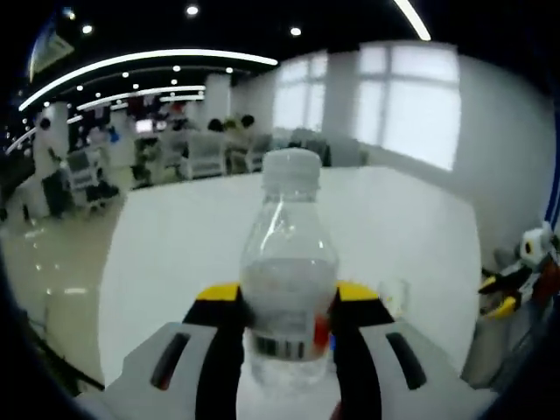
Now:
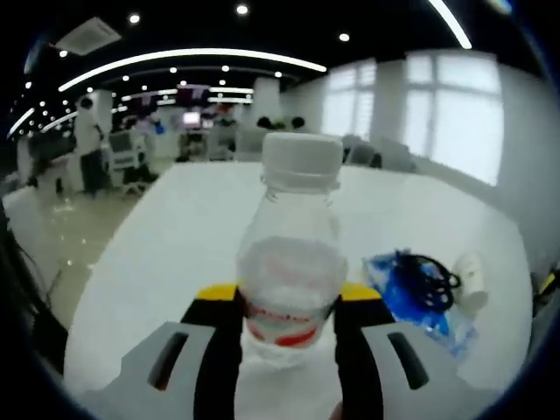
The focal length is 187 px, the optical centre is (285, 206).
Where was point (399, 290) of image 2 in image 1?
hidden
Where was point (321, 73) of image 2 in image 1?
[272, 67]
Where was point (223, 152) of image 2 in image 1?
[178, 158]
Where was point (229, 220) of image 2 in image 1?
[185, 262]
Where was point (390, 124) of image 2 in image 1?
[342, 115]
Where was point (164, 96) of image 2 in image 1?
[118, 101]
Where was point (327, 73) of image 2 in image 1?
[278, 66]
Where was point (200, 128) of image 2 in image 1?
[154, 132]
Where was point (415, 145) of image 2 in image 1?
[367, 134]
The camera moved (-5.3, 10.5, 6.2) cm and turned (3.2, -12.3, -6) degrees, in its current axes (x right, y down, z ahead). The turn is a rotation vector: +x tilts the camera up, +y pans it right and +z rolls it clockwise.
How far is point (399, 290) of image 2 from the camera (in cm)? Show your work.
Match in image 1: hidden, so can't triangulate
Depth by eye ≈ 18.1 cm
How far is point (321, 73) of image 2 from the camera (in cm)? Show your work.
Match in image 1: (272, 67)
Lens distortion: too large to triangulate
Depth by eye ≈ 410.6 cm
